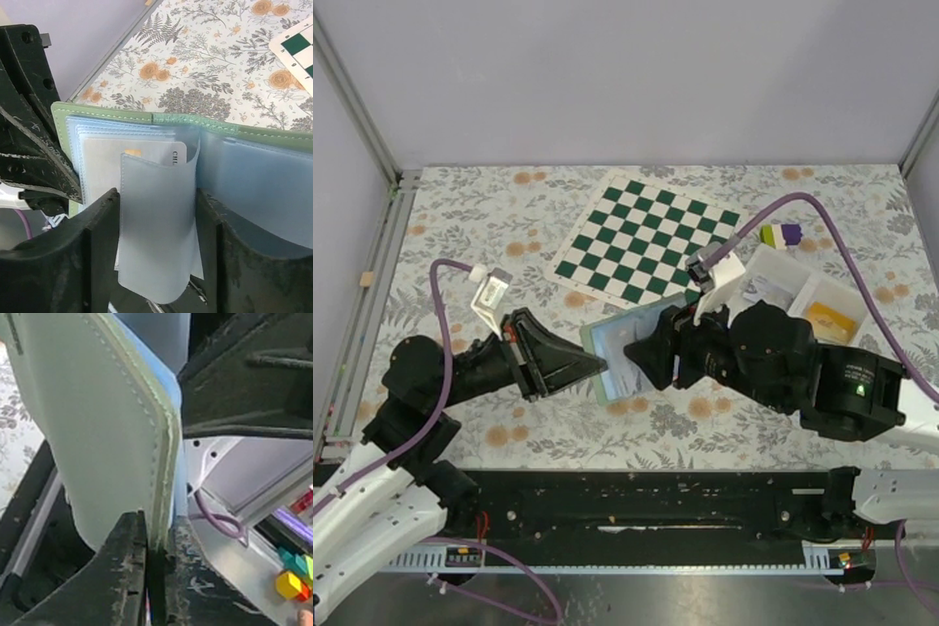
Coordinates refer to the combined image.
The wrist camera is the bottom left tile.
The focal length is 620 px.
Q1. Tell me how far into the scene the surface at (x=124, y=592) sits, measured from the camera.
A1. Looks like 9.5 cm.

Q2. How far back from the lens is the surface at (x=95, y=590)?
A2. The depth is 9.4 cm.

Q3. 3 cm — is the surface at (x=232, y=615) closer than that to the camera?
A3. No

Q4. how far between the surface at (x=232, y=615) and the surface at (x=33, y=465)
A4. It comes to 61.0 cm.

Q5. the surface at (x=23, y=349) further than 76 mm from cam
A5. Yes

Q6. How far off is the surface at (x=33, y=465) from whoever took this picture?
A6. About 67.7 cm from the camera.

